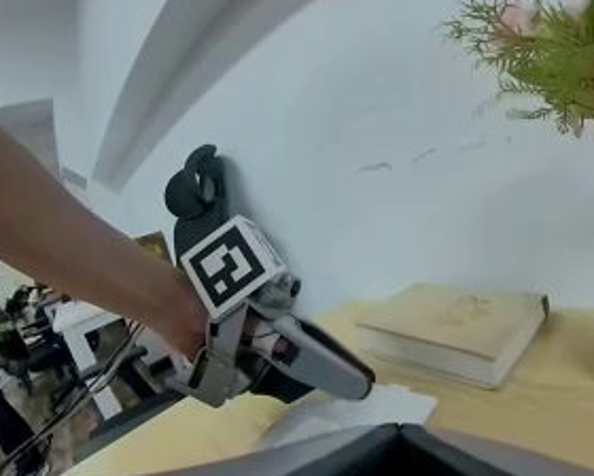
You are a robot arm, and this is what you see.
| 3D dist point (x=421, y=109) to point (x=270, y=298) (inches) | 14.2 |
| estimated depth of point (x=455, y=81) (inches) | 15.6 |
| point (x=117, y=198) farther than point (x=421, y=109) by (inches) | 81.4 |
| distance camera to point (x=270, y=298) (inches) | 11.3 |
